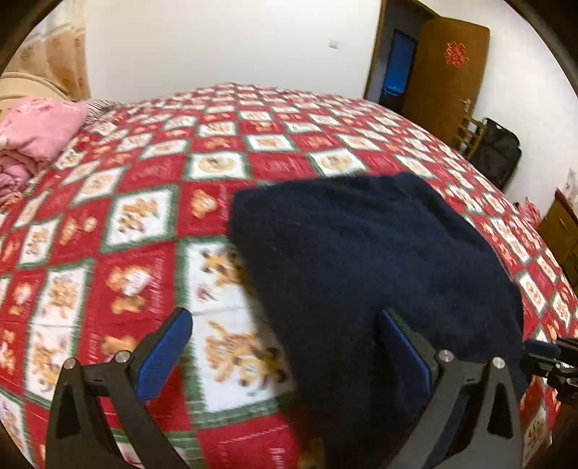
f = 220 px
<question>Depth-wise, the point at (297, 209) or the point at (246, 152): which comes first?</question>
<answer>The point at (297, 209).</answer>
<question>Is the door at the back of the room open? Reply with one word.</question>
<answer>Yes</answer>
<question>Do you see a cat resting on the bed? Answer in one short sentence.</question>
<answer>No, there is no cat on the bed.</answer>
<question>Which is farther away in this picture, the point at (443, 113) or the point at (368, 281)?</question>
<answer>The point at (443, 113).</answer>
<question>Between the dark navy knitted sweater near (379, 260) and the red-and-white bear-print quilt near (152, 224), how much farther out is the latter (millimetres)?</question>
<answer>78 millimetres.</answer>
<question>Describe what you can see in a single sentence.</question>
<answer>A dark navy piece of fabric lies on a bed with a red and white checked, bear-print cover, with gripper fingers in the foreground, a pink bundle to the left, and an open brown door in the background.</answer>
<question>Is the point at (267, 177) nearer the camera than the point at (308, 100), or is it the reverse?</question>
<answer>The point at (267, 177).</answer>
